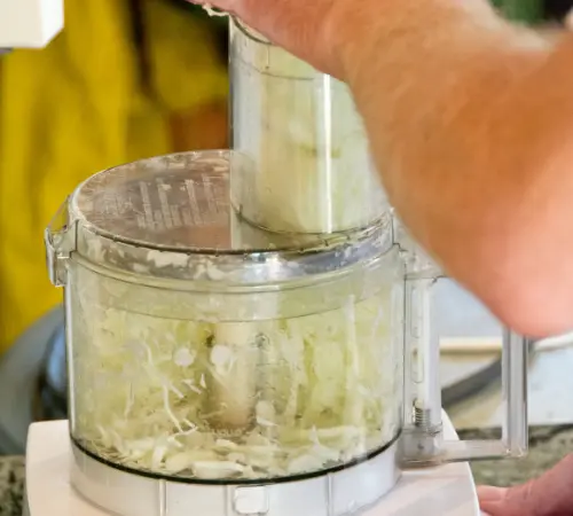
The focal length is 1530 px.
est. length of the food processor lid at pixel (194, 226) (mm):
175
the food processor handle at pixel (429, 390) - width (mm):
74
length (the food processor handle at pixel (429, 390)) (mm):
111
